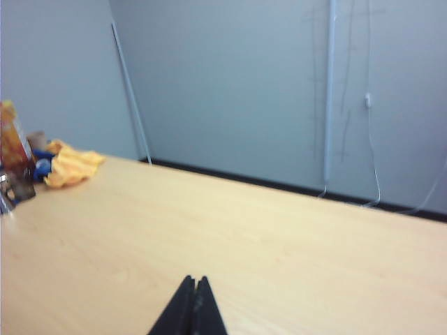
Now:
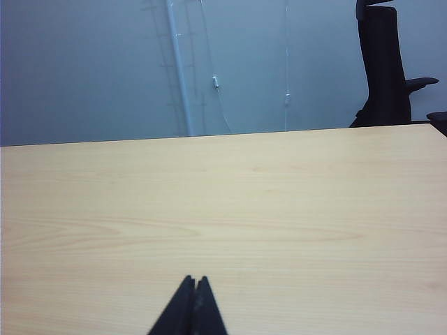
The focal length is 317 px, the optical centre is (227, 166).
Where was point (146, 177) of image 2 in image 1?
[310, 264]
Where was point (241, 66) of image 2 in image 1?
[403, 88]
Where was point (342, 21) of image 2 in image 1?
out of view
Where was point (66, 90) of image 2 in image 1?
[215, 92]
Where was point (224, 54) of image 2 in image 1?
[385, 73]
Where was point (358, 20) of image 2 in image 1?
out of view
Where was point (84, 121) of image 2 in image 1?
[226, 122]
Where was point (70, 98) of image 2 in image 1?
[217, 99]
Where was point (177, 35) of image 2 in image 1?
[334, 48]
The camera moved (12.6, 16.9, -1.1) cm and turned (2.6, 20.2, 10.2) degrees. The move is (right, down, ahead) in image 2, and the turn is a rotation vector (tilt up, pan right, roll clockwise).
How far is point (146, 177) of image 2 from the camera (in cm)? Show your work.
Match in image 1: (310, 264)
Lens distortion: small
Without the rotation = (310, 264) rotated by (-2.6, -20.2, -10.2) degrees = (214, 270)
Parallax in y = 270 - 177 = 93 px
Pixels from centre = 270 - 166 = 104 px
Depth = (focal length × move down - pixels from centre × move ahead) / parallax = (317 × 16.9 - 104 × (-1.1)) / 93 = (5357.3 - (-114.4)) / 93 = 5471.7 / 93 = 58.8 cm
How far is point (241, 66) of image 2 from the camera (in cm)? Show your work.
Match in image 1: (403, 88)
Lens distortion: small
Without the rotation = (403, 88) rotated by (-2.6, -20.2, -10.2) degrees = (263, 94)
Parallax in y = 94 - 66 = 28 px
Pixels from centre = 94 - 166 = -72 px
Depth = (focal length × move down - pixels from centre × move ahead) / parallax = (317 × 16.9 - (-72) × (-1.1)) / 28 = (5357.3 - 79.2) / 28 = 5278.1 / 28 = 188.5 cm
